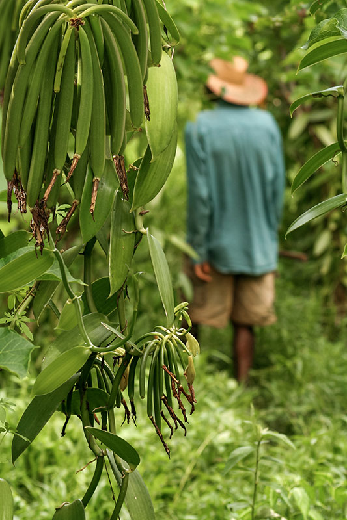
Is the width of the man at (x=235, y=207) above 1.1 m?
=> No.
Let me know the length of the straw hat at (x=235, y=82). Answer in a sentence.
=> The estimated length of the straw hat at (x=235, y=82) is 0.33 m.
what length is the man at (x=235, y=207)
Tell me briefly.
=> Along its longest axis, the man at (x=235, y=207) measures 1.61 m.
how far between the man at (x=235, y=207) and the straw hat at (x=235, y=82)
Answer in a sentence.
=> In the real scene, the man at (x=235, y=207) and the straw hat at (x=235, y=82) are separated by 0.63 m, point to point.
